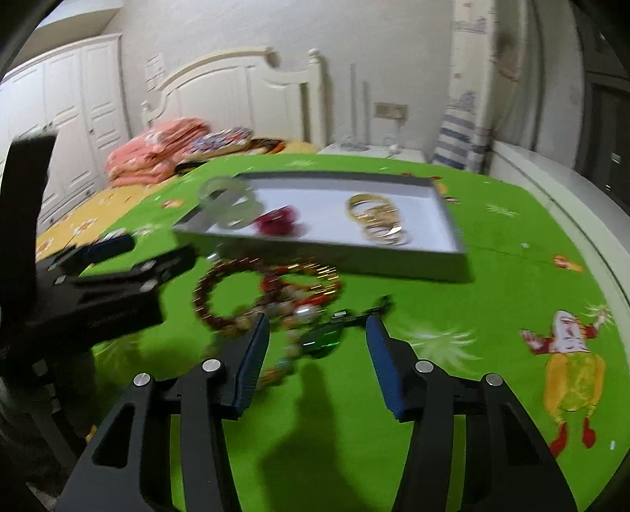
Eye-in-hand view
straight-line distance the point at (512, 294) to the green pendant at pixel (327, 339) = 174 mm.
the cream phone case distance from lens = Not in view.
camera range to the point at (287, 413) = 120 mm.
